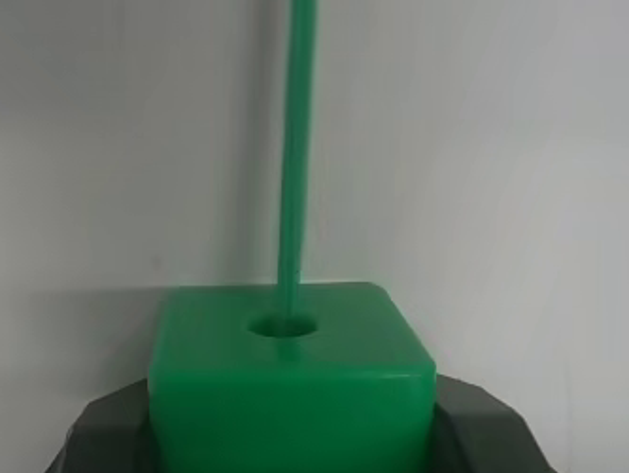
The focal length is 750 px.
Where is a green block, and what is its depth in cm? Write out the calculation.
Location: (291, 439)
Opposite edges: (159, 451), (425, 445)
Size in the image = √((425 − 159)² + (451 − 445)²) = 266 px
Real size ≈ 2.7 cm
Depth = focal length × real size ÷ size in the image = 750 × 2.7 ÷ 266 = 7.6 cm
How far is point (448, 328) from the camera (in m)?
0.094
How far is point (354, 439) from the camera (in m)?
0.075
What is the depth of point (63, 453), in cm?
7.3
